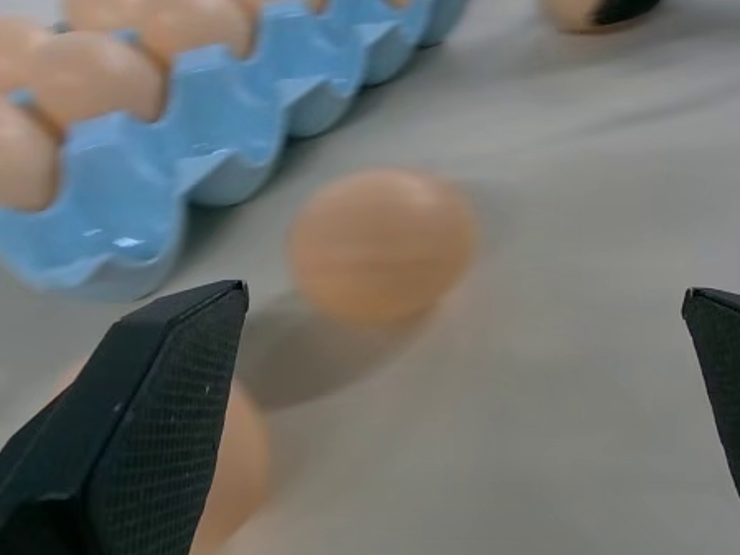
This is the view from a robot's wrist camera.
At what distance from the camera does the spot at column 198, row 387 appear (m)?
0.084 m
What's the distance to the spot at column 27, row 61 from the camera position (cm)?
23.6 cm
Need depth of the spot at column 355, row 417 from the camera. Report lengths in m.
0.157 m
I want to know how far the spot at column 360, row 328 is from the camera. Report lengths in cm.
17.9 cm
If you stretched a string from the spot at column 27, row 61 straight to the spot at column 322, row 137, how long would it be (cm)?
10.6 cm
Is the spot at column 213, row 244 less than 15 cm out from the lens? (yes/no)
No
